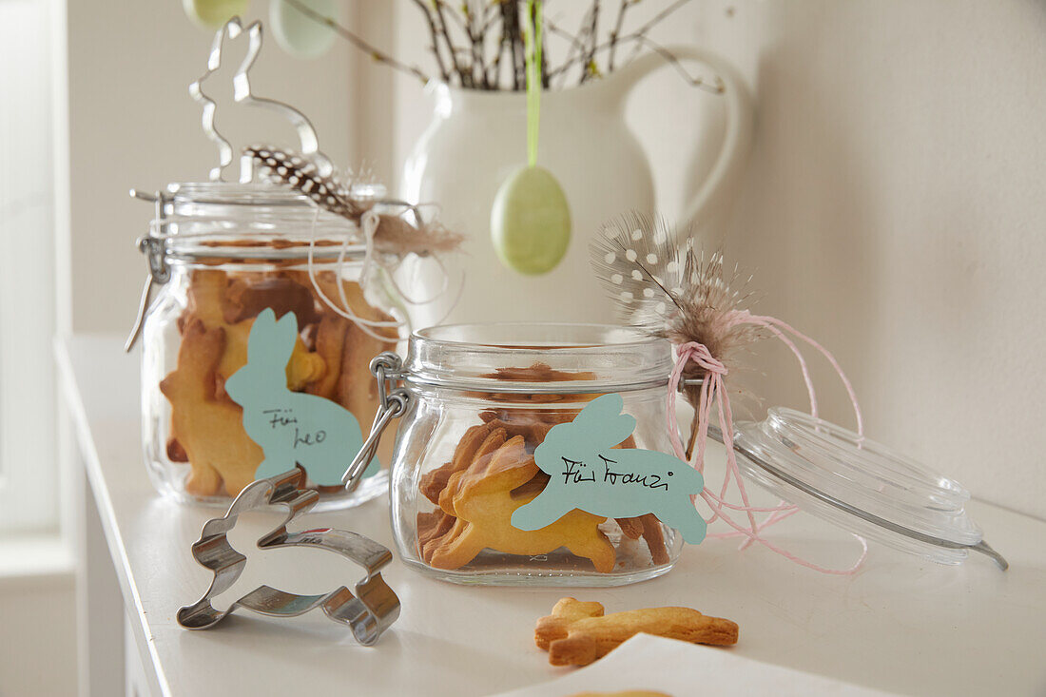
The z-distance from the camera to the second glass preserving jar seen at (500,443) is 516 millimeters.
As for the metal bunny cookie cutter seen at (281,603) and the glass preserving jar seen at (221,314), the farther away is the glass preserving jar.
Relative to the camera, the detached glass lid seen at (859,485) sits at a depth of 519 millimeters.
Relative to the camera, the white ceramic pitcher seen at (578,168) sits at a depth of 760 millimeters.
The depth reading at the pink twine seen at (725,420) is 542 millimeters.
